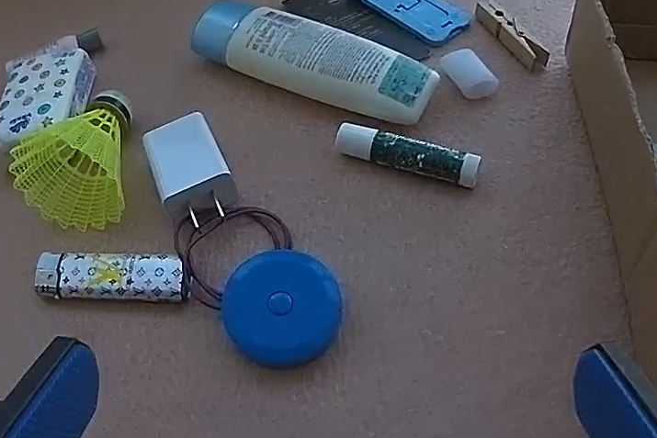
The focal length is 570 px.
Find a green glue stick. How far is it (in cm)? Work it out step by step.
Pixel: (408, 156)
Opposite edges: (335, 136), (478, 173)
Size in pixels = √((478 - 335)² + (173 - 136)²) = 148 px
Real size ≈ 7.1 cm
Distance = focal length × real size / size in pixels = 570 × 7.1 / 148 = 27.3 cm
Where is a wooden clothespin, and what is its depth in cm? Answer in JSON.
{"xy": [512, 34], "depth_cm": 31.2}
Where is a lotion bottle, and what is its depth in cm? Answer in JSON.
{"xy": [312, 58], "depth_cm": 29.3}
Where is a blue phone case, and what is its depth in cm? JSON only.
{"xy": [408, 4], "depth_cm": 34.3}
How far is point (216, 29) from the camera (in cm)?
31.5
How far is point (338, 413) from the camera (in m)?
0.21
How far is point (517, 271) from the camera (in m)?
0.24
